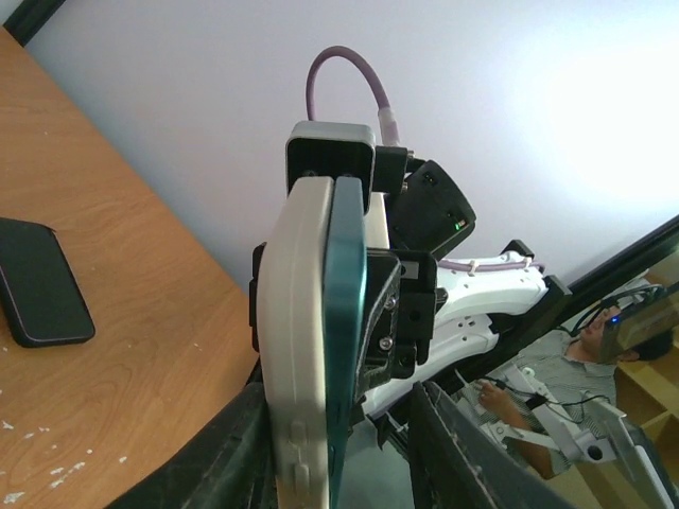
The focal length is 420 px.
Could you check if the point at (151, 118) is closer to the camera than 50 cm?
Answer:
nope
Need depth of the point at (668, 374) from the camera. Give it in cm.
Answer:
340.1 cm
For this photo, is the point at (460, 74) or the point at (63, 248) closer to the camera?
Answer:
the point at (63, 248)
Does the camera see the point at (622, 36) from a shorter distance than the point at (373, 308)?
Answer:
nope
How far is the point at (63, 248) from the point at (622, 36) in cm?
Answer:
87.7 cm
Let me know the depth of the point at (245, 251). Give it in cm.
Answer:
81.0 cm
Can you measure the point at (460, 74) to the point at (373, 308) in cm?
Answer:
65.3 cm
